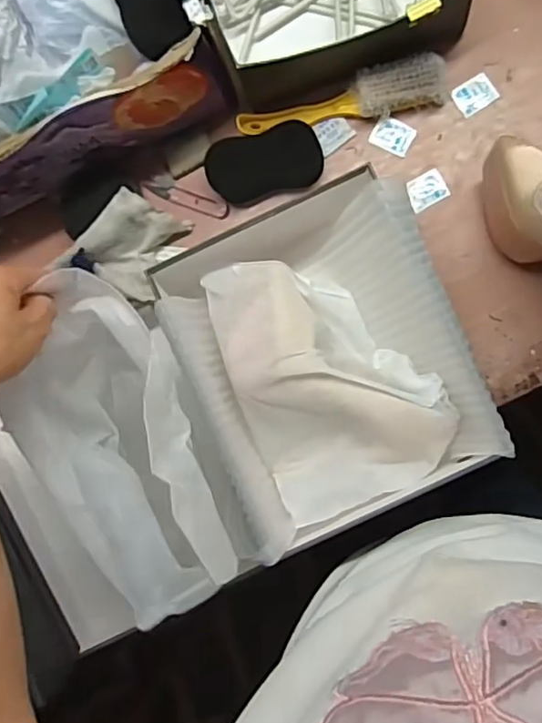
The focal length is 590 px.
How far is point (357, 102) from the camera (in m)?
0.636
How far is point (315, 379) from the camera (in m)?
0.559
